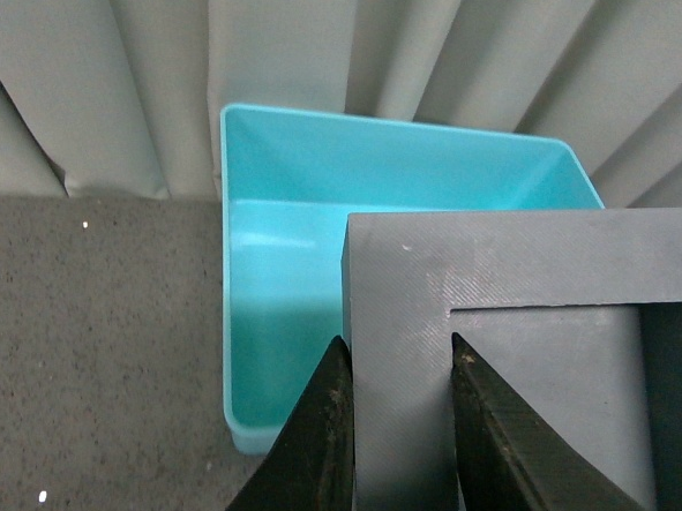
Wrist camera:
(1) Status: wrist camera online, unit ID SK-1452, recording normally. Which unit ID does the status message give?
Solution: The unit ID is SK-1452.
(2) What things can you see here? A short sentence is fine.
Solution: I can see a turquoise bin, a grey box-like object, two black gripper fingers, a speckled surface and pale curtains.
(3) Tell me which of the point at column 83, row 159 and the blue box at column 282, row 272 is more distant from the lens.
Solution: The blue box at column 282, row 272
(4) Give the depth of the point at column 572, row 76 relative to the camera. Use inches.
Solution: Around 16.7 inches
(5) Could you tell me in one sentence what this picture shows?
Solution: Two dark gripper fingers are holding the edge of a grey, frame-like object over an open turquoise bin, on a speckled surface in front of pale draped fabric.
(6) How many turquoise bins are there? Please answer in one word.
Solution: One
